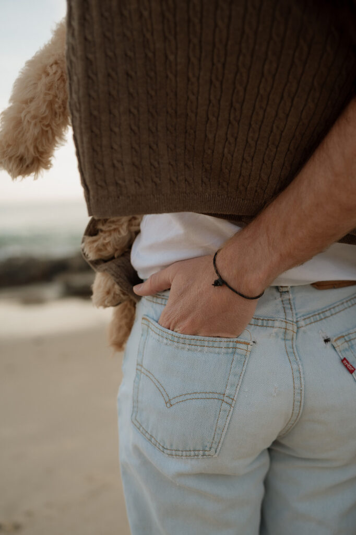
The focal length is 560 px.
<question>Report the longest visible dimension of the black cord bracelet. In inches, please.</question>
<answer>It's 2.6 inches long.</answer>
<question>What distance separates the black cord bracelet from the camera? In inches, please.</question>
<answer>It's 25.3 inches away.</answer>
<question>Not the length, the width: how wide is the denim back pocket @ (186, 388)? In inches, please.</question>
<answer>Best guess: 5.6 inches.</answer>
<question>How much distance separates the camera from the denim back pocket @ (186, 388)? In inches, please.</question>
<answer>That's 25.9 inches.</answer>
